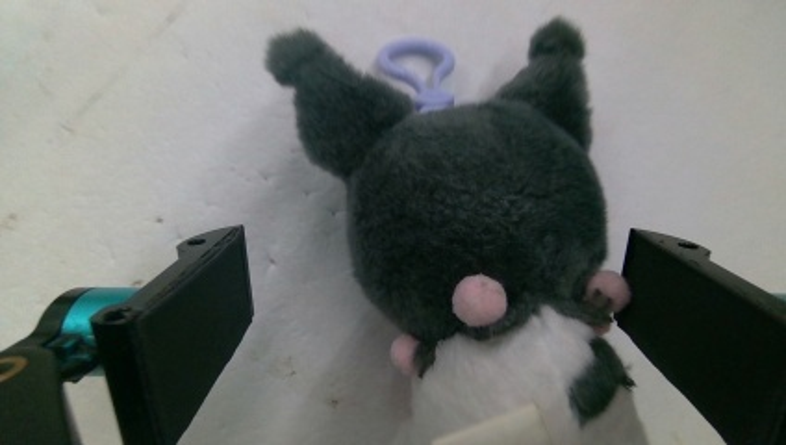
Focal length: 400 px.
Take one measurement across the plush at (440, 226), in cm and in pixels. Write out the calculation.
Real size ~ 5.5 cm
Endpoints: (351, 243), (603, 197)
Size in pixels = sqrt((603 - 351)**2 + (243 - 197)**2) = 256 px
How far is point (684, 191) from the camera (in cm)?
14.2
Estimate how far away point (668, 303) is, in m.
0.08
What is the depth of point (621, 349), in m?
0.12
